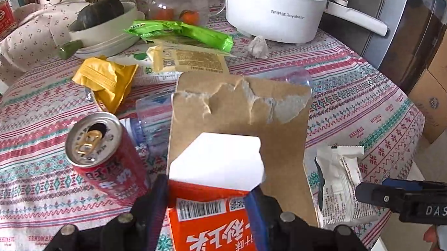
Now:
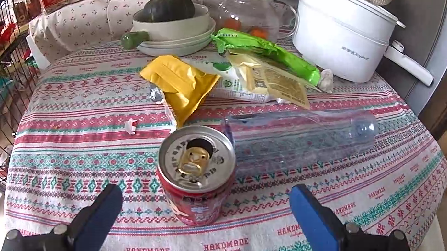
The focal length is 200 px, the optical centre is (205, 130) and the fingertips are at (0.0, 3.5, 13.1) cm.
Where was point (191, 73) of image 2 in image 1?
[111, 69]
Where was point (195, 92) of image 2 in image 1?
[118, 85]
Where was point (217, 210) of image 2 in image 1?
[133, 186]
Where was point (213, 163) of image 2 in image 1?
[104, 141]
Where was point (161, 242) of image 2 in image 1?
[102, 224]
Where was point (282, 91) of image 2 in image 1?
[193, 65]
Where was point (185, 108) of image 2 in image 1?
[113, 102]
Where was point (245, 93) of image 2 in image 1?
[166, 75]
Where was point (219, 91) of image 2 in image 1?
[143, 79]
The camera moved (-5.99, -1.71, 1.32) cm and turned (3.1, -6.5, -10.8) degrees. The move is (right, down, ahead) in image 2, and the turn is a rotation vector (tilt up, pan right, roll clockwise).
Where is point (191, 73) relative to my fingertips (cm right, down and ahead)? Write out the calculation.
Same point in image 1: (111, 69)
Lens distortion: too large to triangulate
Depth ≈ 22.6 cm
Right of the camera ≈ -1.7 cm
Down from the camera ≈ -6.7 cm
Offset = (right, down, depth) - fingertips = (-1.7, -6.7, 22.6) - (0.0, 3.5, 13.1) = (-1.7, -10.2, 9.5) cm
Would the fingertips close on that exact spot? no
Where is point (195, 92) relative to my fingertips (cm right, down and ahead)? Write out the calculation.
Same point in image 1: (118, 85)
Lens distortion: too large to triangulate
Depth ≈ 23.4 cm
Right of the camera ≈ -1.2 cm
Down from the camera ≈ -4.6 cm
Offset = (right, down, depth) - fingertips = (-1.2, -4.6, 23.4) - (0.0, 3.5, 13.1) = (-1.2, -8.1, 10.3) cm
Would the fingertips close on that exact spot? no
